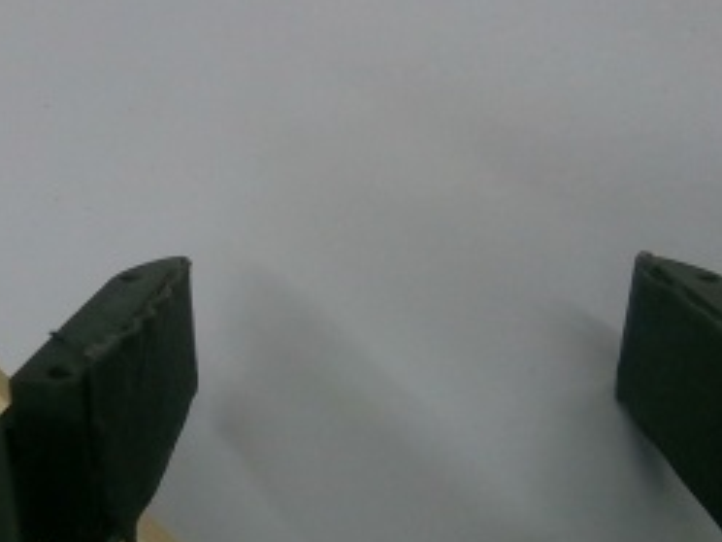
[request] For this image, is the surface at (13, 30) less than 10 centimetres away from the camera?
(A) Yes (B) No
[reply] (B) No
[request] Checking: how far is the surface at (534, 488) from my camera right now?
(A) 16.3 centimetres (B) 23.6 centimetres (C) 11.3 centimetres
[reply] (C) 11.3 centimetres
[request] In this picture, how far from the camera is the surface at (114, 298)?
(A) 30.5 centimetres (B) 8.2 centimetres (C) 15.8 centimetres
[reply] (B) 8.2 centimetres
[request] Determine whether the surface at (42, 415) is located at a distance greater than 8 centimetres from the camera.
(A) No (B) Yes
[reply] (A) No
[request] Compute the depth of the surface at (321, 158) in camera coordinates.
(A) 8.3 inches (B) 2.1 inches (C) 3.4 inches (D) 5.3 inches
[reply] (D) 5.3 inches
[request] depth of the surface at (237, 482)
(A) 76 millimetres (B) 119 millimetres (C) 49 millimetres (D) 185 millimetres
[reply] (B) 119 millimetres
